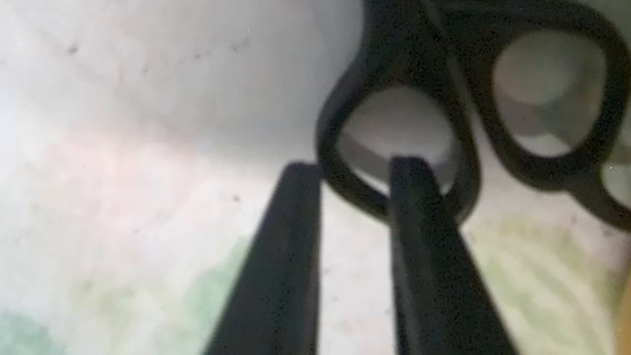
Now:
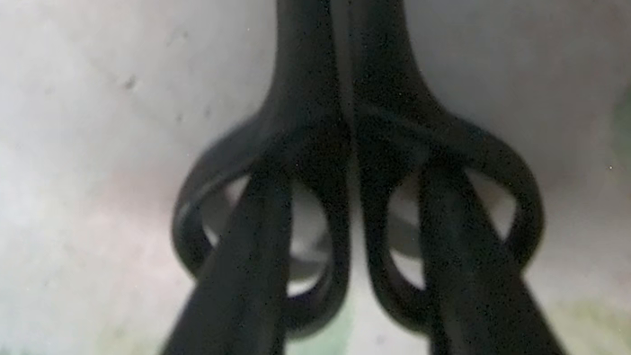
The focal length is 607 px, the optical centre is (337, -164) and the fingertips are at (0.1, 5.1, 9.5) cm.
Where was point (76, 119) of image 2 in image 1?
[30, 85]
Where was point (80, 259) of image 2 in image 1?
[46, 217]
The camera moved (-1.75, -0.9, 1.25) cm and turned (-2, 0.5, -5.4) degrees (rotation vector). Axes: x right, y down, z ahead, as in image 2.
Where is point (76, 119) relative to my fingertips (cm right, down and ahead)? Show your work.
In image 1: (30, 85)
Lens distortion: small
With the camera's turn undone = (30, 85) rotated by (2, -0.5, 5.4) degrees = (6, 32)
Shift in y = 32 - 119 = -87 px
Pixels from centre = 32 - (-164) = 196 px
Depth = (focal length * move down - pixels from centre * move ahead) / shift = (607 * (-0.9) - 196 * 1.25) / (-87) = (-546.3 - 245) / (-87) = -791.3 / (-87) = 9.1 cm
Right of the camera: about -3.9 cm
Down from the camera: about 4.0 cm
Offset = (right, down, depth) - fingertips = (-3.9, 4.0, 9.1) - (0.1, 5.1, 9.5) = (-4.0, -1.1, -0.4) cm
Between the fingers? maybe
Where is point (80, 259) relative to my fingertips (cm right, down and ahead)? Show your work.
In image 1: (46, 217)
Lens distortion: small
With the camera's turn undone = (46, 217) rotated by (2, -0.5, 5.4) degrees = (12, 161)
Shift in y = 161 - 259 = -98 px
Pixels from centre = 161 - (-164) = 325 px
Depth = (focal length * move down - pixels from centre * move ahead) / shift = (607 * (-0.9) - 325 * 1.25) / (-98) = (-546.3 - 406.25) / (-98) = -952.55 / (-98) = 9.7 cm
Right of the camera: about -4.1 cm
Down from the camera: about 6.3 cm
Offset = (right, down, depth) - fingertips = (-4.1, 6.3, 9.7) - (0.1, 5.1, 9.5) = (-4.2, 1.2, 0.2) cm
Between the fingers? maybe
